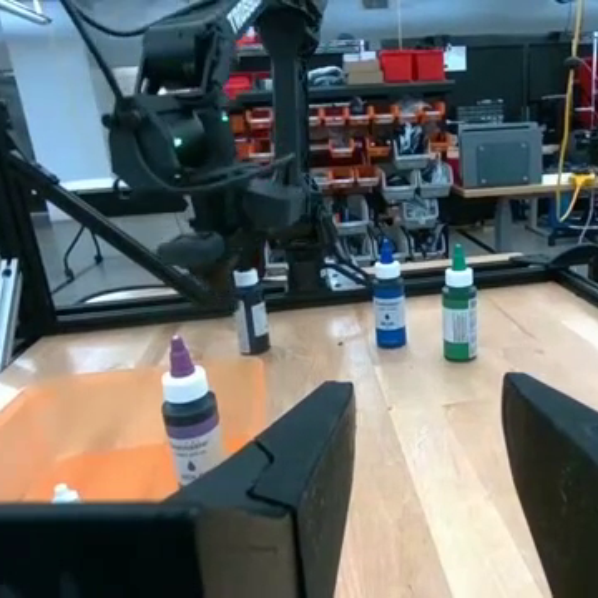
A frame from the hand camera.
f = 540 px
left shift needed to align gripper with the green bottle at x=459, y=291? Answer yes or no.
No.
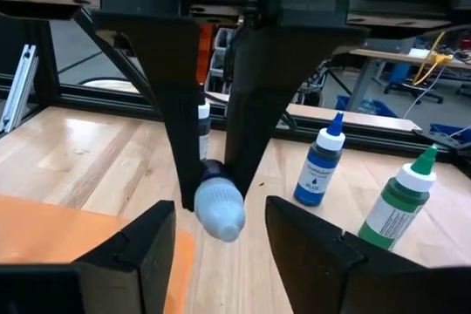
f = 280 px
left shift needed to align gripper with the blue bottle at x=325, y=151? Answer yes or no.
No.
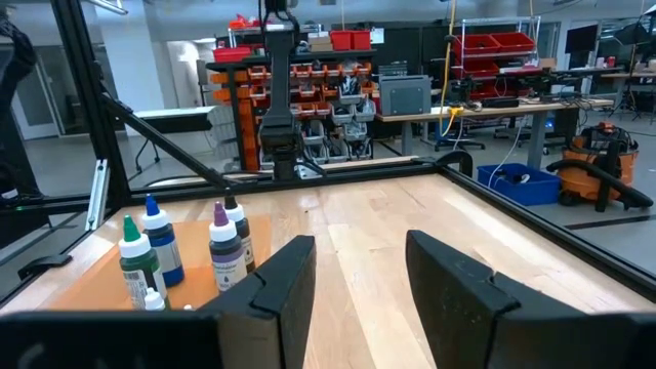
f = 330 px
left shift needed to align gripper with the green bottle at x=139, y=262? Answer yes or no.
Yes.
